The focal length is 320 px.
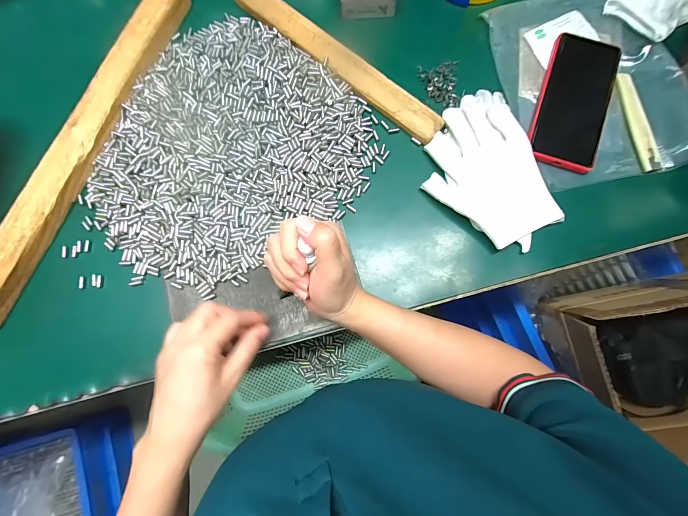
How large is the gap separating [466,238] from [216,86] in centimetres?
34.1

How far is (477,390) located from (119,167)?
17.73 inches

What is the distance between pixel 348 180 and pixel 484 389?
0.257m

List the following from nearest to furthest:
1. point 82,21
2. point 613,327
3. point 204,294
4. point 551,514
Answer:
point 551,514, point 204,294, point 82,21, point 613,327

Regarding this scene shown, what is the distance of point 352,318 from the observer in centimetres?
28.4

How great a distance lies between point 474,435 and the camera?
199 millimetres

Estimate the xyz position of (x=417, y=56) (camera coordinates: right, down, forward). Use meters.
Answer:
(0.092, -0.252, 0.396)

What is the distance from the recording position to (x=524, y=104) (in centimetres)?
37.7

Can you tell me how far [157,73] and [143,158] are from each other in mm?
110

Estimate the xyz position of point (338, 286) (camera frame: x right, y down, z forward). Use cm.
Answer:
(-0.4, 2.3, 25.6)

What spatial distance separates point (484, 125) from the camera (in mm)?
367

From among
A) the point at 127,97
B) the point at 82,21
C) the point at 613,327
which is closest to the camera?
the point at 127,97

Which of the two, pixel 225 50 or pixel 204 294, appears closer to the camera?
pixel 204 294

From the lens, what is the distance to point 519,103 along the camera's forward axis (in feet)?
1.244

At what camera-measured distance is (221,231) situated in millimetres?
355

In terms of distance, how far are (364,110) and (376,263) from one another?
187 mm

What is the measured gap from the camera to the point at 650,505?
14.8 centimetres

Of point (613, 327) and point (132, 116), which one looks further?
point (613, 327)

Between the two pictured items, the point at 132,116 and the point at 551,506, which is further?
the point at 132,116

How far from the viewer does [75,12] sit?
0.457m

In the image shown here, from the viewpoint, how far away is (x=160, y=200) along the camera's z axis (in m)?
0.356

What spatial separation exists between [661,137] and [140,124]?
1.983 feet

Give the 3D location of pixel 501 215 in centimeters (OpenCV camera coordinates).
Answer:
(17.4, -4.7, 34.8)
